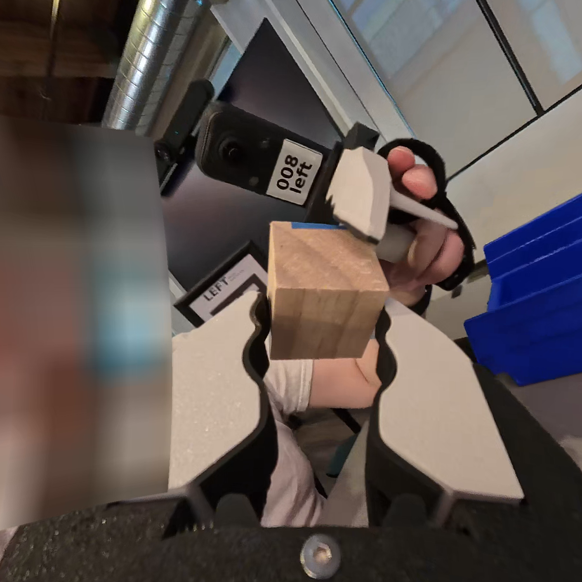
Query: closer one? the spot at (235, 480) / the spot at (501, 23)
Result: The spot at (235, 480).
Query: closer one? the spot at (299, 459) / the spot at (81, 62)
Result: The spot at (299, 459).
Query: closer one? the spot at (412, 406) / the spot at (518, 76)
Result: The spot at (412, 406).
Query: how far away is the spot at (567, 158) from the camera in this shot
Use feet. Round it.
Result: 7 ft.
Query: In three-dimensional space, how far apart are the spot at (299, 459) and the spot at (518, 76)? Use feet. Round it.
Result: 9 ft.
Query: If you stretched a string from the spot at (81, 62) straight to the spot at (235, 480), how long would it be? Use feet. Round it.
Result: 12 ft.
